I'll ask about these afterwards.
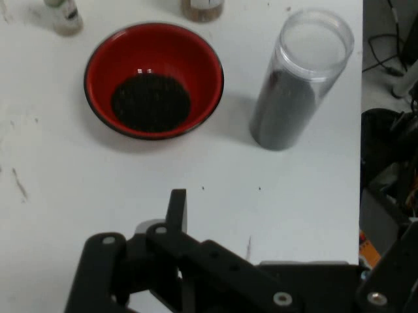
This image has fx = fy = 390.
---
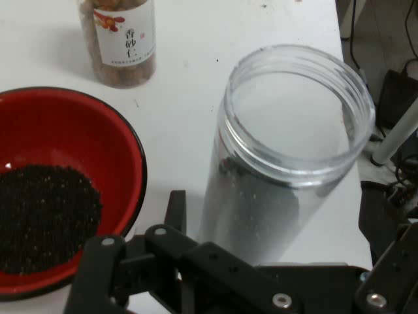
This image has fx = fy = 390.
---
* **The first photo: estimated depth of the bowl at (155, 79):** 50.3 centimeters
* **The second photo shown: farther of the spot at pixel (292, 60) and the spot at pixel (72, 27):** the spot at pixel (72, 27)
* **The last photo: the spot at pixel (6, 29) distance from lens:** 41.2 centimeters
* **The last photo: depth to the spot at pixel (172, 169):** 34.5 centimeters
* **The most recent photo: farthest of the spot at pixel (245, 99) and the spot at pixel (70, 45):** the spot at pixel (70, 45)
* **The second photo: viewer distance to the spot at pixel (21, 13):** 42.6 centimeters
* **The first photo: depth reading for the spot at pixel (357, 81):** 52.7 centimeters
